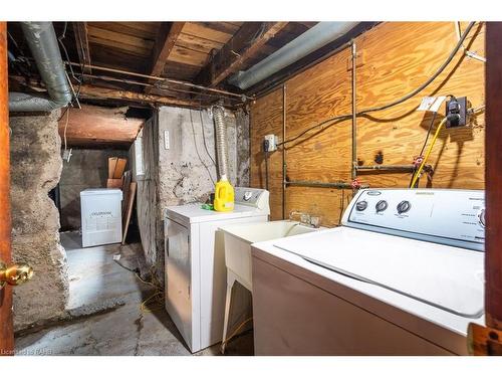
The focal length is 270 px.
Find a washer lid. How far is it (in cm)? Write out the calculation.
Location: (399, 266)
Opposite edges: (274, 242), (481, 287)
Span in the image = sqrt((481 - 274)^2 + (287 - 242)^2) = 212 px
Physical span: about 55.6 cm
Depth = focal length * physical span / span in the image = 270 * 55.6 / 212 = 70.8 cm
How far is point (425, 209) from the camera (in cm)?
88.9
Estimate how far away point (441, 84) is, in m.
0.967
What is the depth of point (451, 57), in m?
0.926
